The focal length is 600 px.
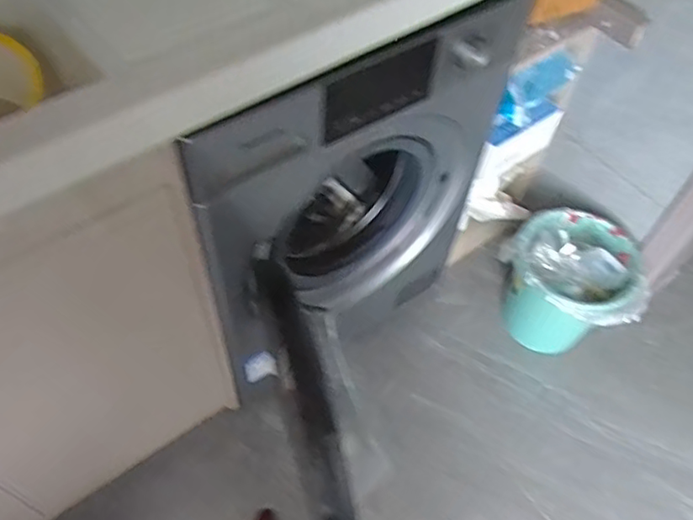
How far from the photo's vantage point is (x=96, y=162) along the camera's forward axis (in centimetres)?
61.2

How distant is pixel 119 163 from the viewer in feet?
2.079

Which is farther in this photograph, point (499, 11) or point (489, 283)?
point (489, 283)

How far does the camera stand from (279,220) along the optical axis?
0.912 m

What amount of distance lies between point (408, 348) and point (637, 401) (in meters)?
0.535

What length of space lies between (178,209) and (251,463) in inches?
27.06

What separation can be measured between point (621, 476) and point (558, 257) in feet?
1.564

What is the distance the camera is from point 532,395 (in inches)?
56.56

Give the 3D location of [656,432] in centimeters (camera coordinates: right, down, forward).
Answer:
(67.7, 37.7, 134.3)

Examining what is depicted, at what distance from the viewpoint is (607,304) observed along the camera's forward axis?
1277mm

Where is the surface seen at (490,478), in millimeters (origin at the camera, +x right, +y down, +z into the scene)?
(308, 466, 1304)

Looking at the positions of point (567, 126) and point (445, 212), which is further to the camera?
point (567, 126)

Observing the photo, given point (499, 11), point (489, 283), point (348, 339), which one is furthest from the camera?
point (489, 283)

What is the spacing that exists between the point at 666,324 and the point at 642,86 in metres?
0.620

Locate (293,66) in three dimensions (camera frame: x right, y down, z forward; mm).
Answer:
(-62, -223, 684)

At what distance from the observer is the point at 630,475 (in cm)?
128.6

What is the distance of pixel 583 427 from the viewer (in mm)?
1367

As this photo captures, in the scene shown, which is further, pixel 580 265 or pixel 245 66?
pixel 580 265

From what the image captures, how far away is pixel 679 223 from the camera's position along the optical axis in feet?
4.045

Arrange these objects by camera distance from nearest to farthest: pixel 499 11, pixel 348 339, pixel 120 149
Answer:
pixel 120 149
pixel 499 11
pixel 348 339

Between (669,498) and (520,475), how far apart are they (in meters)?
0.295

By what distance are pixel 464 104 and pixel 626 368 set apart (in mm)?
851

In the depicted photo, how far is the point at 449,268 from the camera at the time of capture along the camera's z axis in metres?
1.622
